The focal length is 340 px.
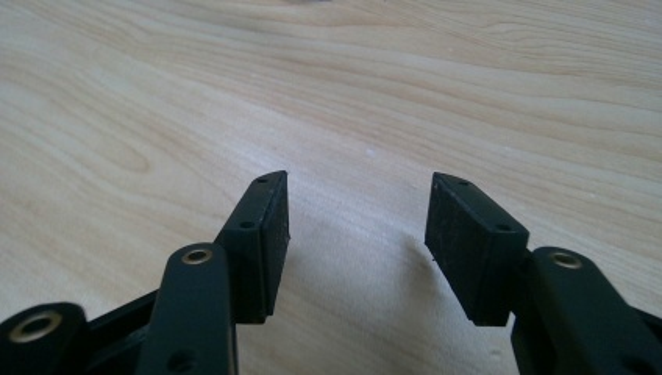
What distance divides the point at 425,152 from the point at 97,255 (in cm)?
12.3

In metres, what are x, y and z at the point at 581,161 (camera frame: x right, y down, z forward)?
(0.099, -0.010, 0.132)

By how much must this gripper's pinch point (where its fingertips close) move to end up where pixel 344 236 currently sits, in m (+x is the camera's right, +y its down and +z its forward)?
(-0.004, 0.010, 0.003)

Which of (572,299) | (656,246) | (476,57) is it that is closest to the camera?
(572,299)

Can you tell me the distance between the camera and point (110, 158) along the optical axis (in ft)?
0.436

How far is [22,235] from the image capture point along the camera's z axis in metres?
0.116

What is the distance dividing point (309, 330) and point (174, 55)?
0.144 metres

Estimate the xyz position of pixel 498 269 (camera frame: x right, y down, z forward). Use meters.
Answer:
(0.035, 0.017, 0.071)

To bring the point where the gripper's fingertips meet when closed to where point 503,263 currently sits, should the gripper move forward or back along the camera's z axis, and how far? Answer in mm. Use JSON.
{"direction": "back", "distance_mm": 42}

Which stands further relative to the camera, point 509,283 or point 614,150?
point 614,150

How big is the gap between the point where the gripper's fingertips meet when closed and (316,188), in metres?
0.020

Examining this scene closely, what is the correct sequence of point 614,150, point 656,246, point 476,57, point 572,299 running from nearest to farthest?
point 572,299
point 656,246
point 614,150
point 476,57

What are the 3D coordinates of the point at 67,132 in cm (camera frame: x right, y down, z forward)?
(-10.9, -2.3, 14.0)

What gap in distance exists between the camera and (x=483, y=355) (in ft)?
0.316

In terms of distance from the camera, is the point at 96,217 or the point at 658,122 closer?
the point at 96,217

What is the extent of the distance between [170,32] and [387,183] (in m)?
0.140

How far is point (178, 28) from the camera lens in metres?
0.177

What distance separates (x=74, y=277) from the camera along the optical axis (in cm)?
10.8

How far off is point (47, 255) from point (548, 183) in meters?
0.178

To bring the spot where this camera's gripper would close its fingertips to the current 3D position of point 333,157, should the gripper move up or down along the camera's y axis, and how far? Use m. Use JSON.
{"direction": "up", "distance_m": 0.018}

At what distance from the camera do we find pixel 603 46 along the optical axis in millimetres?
169

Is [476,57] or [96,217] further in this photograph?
[476,57]

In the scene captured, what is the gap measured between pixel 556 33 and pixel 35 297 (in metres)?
0.248

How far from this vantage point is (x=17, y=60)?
0.164 meters

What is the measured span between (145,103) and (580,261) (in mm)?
162

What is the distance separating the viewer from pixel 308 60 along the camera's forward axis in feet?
0.536

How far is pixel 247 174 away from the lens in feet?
0.422
